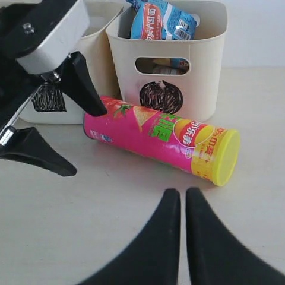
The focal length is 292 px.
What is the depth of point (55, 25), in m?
0.188
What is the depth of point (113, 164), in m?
0.404
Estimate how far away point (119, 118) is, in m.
0.402
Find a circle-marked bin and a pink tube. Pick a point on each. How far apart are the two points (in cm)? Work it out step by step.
Circle-marked bin: pixel (206, 66), depth ≈ 41.3 cm
Pink tube: pixel (157, 136), depth ≈ 37.4 cm
Gap in the image plane ≈ 11.9 cm
Depth gap = 41.3 - 37.4 = 3.9 cm
Total distance = sqrt(gap in the image plane^2 + depth gap^2) = sqrt(11.9^2 + 3.9^2) = 12.5 cm
